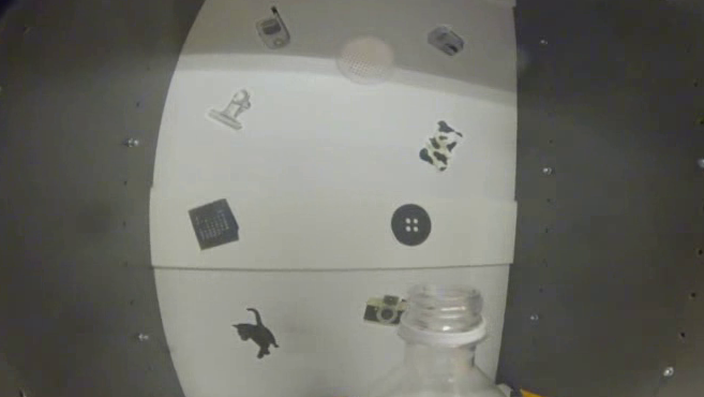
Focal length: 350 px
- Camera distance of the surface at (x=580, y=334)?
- 9.2in.
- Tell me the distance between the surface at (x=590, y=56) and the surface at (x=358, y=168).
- Roughly 10.2in in a straight line.
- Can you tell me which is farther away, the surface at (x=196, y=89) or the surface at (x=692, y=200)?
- I'd go with the surface at (x=196, y=89).
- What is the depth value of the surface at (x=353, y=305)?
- The depth is 12.5in.
